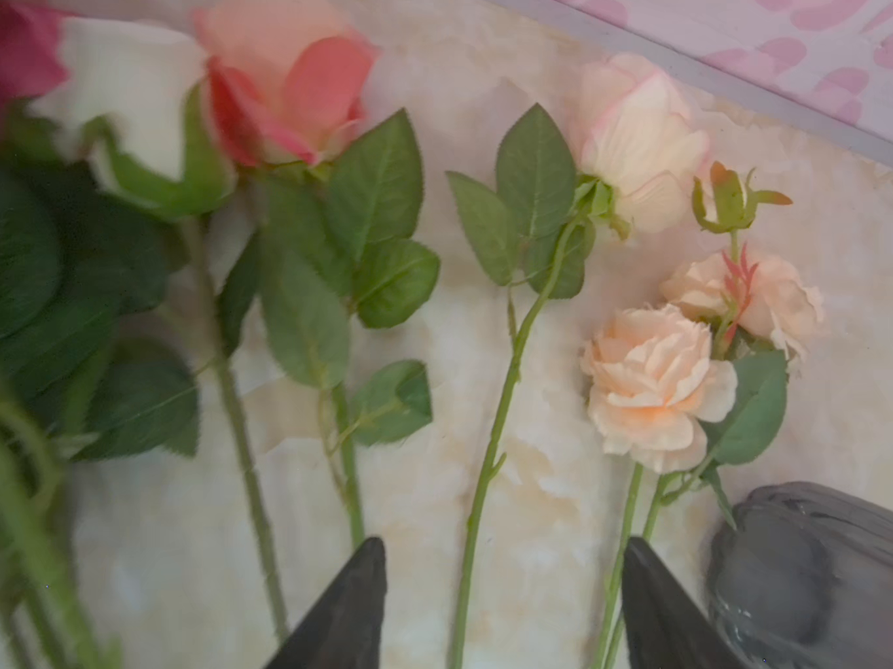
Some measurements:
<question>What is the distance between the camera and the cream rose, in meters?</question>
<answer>It's 0.203 meters away.</answer>
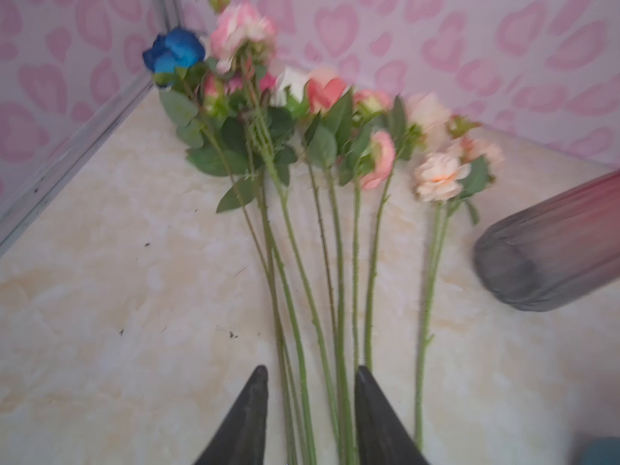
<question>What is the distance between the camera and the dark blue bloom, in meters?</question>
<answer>It's 0.299 meters away.</answer>
